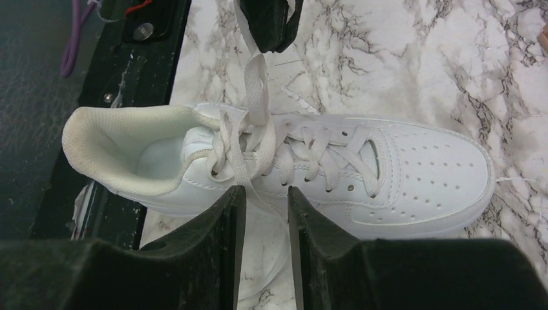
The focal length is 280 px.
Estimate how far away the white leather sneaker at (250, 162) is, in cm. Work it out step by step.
Real size: about 26.9 cm
Endpoints: (62, 140), (492, 192)
Size in the image = sqrt((492 - 62)^2 + (192 - 140)^2) = 433 px
Distance from the camera = focal length * real size / size in the image = 280 * 26.9 / 433 = 17.4 cm
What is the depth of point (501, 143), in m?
0.223
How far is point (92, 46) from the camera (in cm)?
38.9
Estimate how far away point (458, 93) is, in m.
0.247
